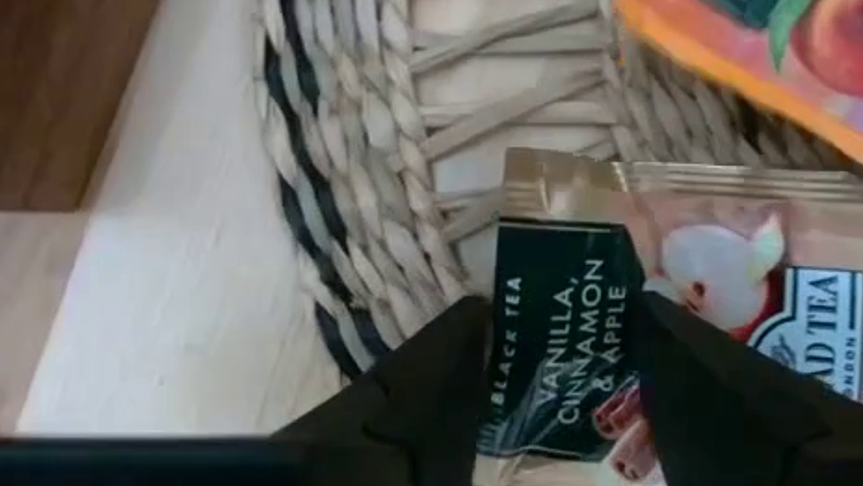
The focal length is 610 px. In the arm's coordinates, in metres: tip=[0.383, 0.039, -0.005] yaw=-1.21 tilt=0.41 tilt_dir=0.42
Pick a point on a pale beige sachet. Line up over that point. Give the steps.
Pale beige sachet: at (728, 282)
Where the gripper would land: (565, 324)
Offset right in the picture ≈ 0.024 m
Offset up in the picture ≈ 0.009 m
Picture right, in the arm's axes = (cos(yaw), sin(yaw)) = (cos(-1.21), sin(-1.21)) = (0.353, -0.936)
Picture up, in the arm's axes = (-sin(yaw), cos(yaw)) = (0.936, 0.353)
Move = offset right × picture right + offset up × picture up = 0.024 × (0.353, -0.936) + 0.009 × (0.936, 0.353) = (0.017, -0.019) m
New position = tip + move = (0.383, 0.039) + (0.017, -0.019) = (0.400, 0.020) m
Distance to move = √(0.017² + (-0.019)²) = 0.025 m
Lined up before the move (within 0.02 m)? 0.025 ≥ 0.02, so no
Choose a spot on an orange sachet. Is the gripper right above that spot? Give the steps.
Orange sachet: at (841, 8)
Where the gripper would land: (565, 324)
Offset right in the picture ≈ 0.042 m
Offset up in the picture ≈ 0.051 m
Picture right, in the arm's axes = (cos(yaw), sin(yaw)) = (cos(-1.21), sin(-1.21)) = (0.353, -0.936)
Picture up, in the arm's axes = (-sin(yaw), cos(yaw)) = (0.936, 0.353)
Move = offset right × picture right + offset up × picture up = 0.042 × (0.353, -0.936) + 0.051 × (0.936, 0.353) = (0.063, -0.021) m
New position = tip + move = (0.383, 0.039) + (0.063, -0.021) = (0.446, 0.018) m
Distance to move = √(0.063² + (-0.021)²) = 0.066 m
Lined up (within 0.02 m)? 0.066 ≥ 0.02, so no
